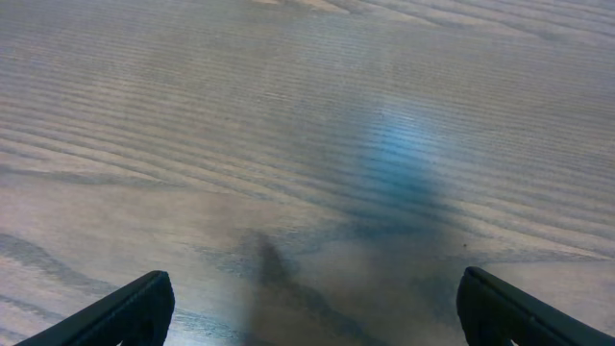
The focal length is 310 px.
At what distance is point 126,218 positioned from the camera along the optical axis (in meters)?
0.19

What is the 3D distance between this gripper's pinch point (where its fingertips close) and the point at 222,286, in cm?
9.4

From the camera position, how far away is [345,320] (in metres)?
0.16

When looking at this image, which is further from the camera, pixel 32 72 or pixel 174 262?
pixel 32 72

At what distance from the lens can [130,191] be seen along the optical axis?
19.5cm

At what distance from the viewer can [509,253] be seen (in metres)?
0.18

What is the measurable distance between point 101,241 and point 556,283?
261mm

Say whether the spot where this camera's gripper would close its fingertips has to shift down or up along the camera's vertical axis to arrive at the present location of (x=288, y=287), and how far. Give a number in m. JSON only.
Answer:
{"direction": "down", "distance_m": 0.029}

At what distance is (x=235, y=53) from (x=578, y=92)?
0.858 ft

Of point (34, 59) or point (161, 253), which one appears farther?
point (34, 59)

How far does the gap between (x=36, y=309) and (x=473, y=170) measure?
266mm

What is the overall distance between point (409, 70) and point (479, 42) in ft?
0.23

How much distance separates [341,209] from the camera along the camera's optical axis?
19.1 centimetres

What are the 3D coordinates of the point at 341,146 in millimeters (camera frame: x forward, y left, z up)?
(210, -21, 18)

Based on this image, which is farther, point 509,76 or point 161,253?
point 509,76

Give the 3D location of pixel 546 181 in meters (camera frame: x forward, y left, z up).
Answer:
(0.199, -0.152, -0.005)

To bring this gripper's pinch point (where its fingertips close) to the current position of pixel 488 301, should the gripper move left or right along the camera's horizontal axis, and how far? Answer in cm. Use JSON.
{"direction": "right", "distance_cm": 4.4}

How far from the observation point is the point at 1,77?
0.770ft

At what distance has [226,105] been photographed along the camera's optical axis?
0.736ft

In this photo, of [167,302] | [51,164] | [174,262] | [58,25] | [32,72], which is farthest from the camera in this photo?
[58,25]

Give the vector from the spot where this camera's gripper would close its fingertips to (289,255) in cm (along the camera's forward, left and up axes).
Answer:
(8.3, 1.1, -1.3)

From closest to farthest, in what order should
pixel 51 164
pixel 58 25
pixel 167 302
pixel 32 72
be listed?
pixel 167 302 < pixel 51 164 < pixel 32 72 < pixel 58 25

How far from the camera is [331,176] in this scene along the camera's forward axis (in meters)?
0.20

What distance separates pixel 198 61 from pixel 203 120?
0.06 metres

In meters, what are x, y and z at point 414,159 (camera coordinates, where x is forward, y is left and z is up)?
(0.206, -0.069, 0.010)

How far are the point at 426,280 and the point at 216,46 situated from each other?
22.6cm

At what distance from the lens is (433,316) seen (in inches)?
6.49
